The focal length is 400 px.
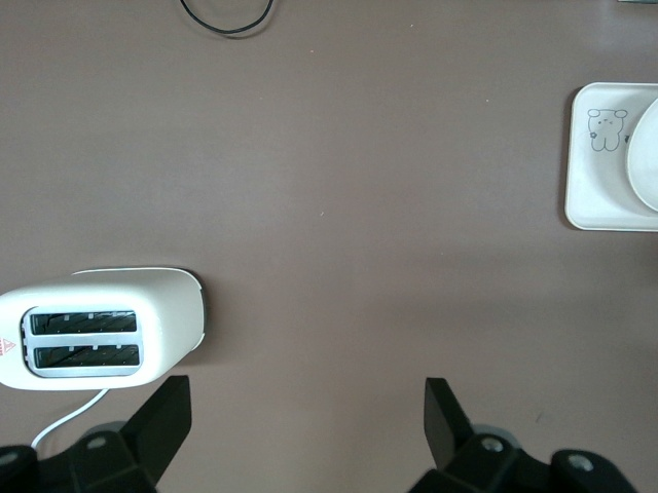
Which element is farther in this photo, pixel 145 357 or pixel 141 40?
pixel 141 40

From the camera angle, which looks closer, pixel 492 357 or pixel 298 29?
pixel 298 29

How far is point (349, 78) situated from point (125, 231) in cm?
42.1

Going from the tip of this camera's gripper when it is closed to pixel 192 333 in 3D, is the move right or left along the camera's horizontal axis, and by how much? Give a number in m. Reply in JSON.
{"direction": "left", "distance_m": 0.192}

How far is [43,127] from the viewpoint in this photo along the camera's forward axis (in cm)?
61.1

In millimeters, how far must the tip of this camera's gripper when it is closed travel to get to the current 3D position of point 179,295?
431

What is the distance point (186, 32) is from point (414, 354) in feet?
2.01

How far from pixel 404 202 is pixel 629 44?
413 mm

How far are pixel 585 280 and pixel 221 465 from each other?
66.3 centimetres

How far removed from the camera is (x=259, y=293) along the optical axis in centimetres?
63.2

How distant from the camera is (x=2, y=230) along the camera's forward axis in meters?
0.62

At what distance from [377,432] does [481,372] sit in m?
0.20

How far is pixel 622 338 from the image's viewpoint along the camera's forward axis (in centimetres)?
63.5

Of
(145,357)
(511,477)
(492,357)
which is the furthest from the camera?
(492,357)

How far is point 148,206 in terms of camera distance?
621 millimetres

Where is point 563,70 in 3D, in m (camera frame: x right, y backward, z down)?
(0.353, -0.602, -0.276)

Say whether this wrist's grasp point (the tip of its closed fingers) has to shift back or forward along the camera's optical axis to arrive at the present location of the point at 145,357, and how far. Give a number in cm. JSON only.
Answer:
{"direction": "forward", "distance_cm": 31.4}

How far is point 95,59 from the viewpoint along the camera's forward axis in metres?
0.60

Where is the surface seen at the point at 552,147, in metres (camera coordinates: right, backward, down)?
(0.341, -0.611, -0.160)

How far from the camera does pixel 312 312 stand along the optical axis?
63.4 centimetres

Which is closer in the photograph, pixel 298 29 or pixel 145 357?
pixel 145 357

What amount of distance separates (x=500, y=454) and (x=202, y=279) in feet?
1.92

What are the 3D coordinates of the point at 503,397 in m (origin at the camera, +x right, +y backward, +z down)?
(0.278, -0.644, 0.240)

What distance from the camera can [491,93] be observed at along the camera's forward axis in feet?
1.99

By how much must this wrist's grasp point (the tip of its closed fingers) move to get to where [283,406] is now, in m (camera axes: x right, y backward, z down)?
(-0.069, -0.483, 0.191)

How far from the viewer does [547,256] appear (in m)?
0.62

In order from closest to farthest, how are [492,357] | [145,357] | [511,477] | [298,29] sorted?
[511,477], [145,357], [298,29], [492,357]
